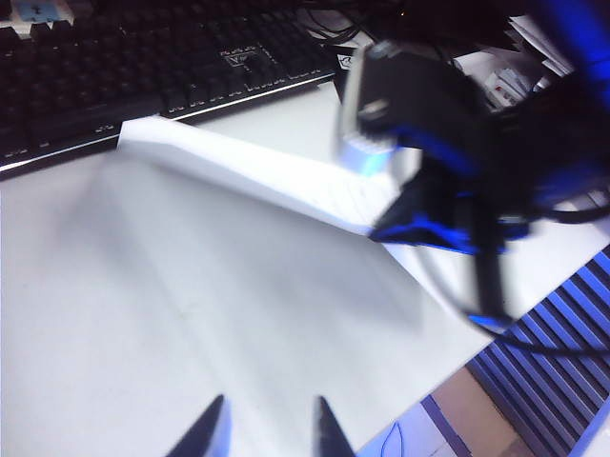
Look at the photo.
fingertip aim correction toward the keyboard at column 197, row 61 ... left by 4 in, up by 1 in
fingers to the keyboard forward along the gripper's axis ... 16 in
